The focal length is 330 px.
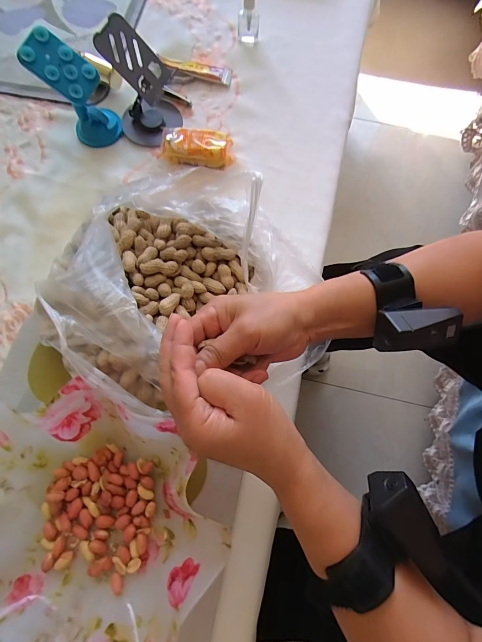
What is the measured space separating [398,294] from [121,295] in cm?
24.8

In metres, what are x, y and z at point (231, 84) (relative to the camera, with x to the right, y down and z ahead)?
(-0.014, -0.350, 0.483)

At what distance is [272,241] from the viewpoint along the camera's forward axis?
35.5 cm

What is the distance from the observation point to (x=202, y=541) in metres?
0.280

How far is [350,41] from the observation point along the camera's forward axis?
19.86 inches

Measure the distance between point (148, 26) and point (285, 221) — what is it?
0.399 metres

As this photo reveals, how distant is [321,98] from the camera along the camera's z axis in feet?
1.569

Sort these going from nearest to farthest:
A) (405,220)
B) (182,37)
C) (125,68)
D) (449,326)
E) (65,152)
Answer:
(449,326), (125,68), (65,152), (182,37), (405,220)

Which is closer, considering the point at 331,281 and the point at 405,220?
the point at 331,281

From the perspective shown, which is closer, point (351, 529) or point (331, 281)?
point (351, 529)

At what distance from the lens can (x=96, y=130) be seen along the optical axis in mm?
447

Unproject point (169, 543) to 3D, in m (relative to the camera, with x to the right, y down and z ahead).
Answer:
(-0.067, 0.209, 0.307)

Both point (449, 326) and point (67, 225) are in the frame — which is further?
point (67, 225)

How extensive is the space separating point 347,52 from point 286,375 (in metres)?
0.511

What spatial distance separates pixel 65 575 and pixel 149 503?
99 millimetres

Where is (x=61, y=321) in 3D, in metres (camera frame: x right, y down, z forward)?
(-0.143, 0.000, 0.261)

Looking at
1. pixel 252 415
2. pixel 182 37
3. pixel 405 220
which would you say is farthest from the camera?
pixel 405 220

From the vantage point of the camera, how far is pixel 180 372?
0.224m

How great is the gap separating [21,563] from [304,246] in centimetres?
44.2

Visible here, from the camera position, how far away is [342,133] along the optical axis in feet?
1.530

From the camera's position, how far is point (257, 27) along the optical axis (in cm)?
49.5

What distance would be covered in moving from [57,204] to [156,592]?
44.5 cm

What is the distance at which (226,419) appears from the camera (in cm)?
21.3
